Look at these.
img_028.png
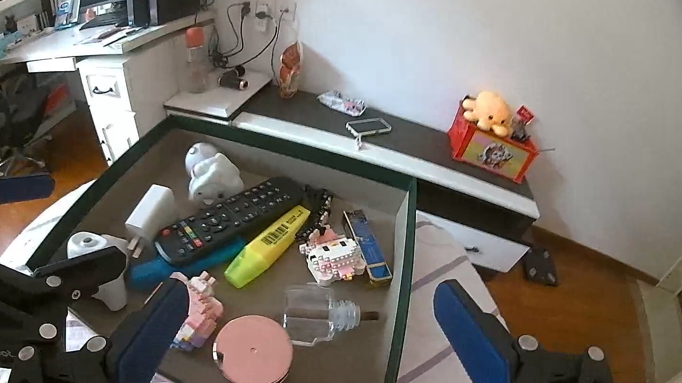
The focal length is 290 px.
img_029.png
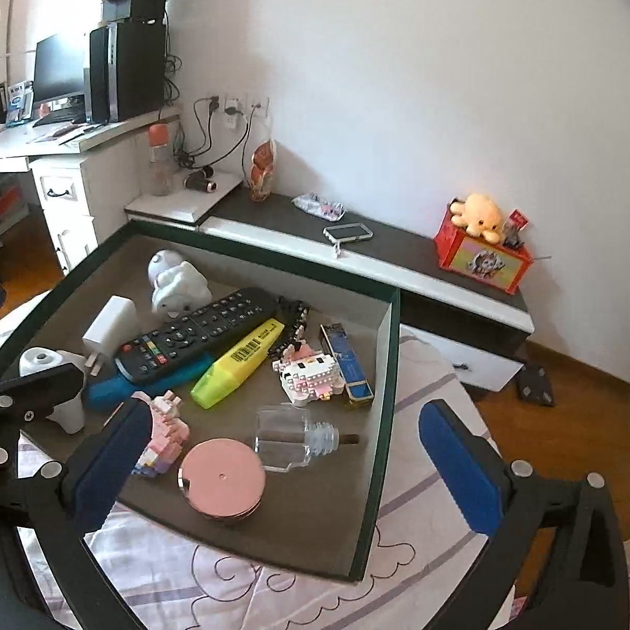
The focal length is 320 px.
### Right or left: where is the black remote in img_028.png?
Left

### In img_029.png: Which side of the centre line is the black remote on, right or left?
Left

